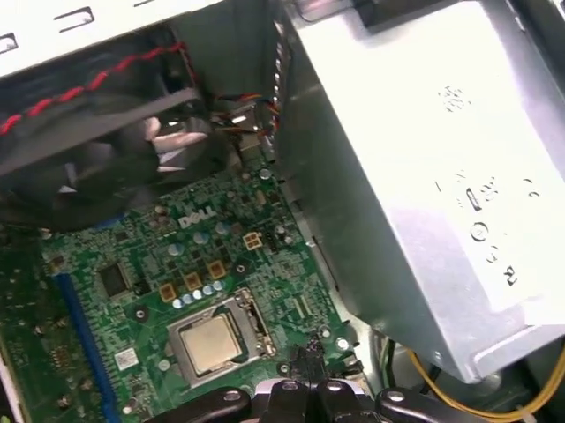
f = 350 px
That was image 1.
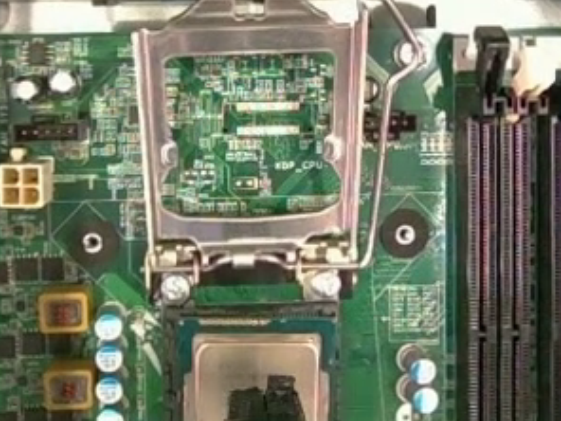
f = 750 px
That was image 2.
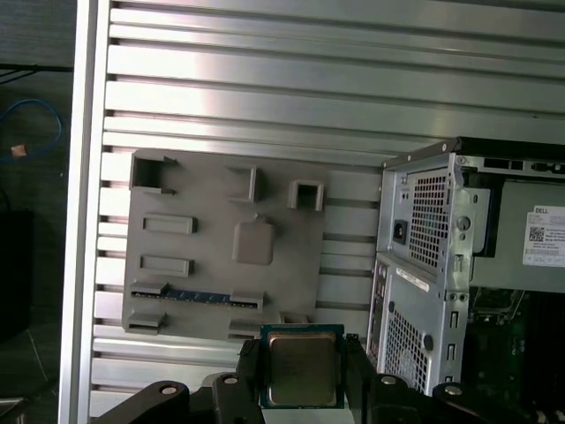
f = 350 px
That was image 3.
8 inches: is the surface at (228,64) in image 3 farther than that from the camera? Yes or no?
Yes.

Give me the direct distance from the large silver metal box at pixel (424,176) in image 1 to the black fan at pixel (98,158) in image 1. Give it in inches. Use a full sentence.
The Euclidean distance from the large silver metal box at pixel (424,176) in image 1 to the black fan at pixel (98,158) in image 1 measures 4.8 inches.

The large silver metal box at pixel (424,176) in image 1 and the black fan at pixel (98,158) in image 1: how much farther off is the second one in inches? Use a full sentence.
The depth of the black fan at pixel (98,158) in image 1 exceeds that of the large silver metal box at pixel (424,176) in image 1 by 0.8 inches.

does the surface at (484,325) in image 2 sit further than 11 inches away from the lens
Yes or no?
No.

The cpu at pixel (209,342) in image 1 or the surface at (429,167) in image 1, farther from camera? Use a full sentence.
As for the cpu at pixel (209,342) in image 1 and the surface at (429,167) in image 1, the farther away is the cpu at pixel (209,342) in image 1.

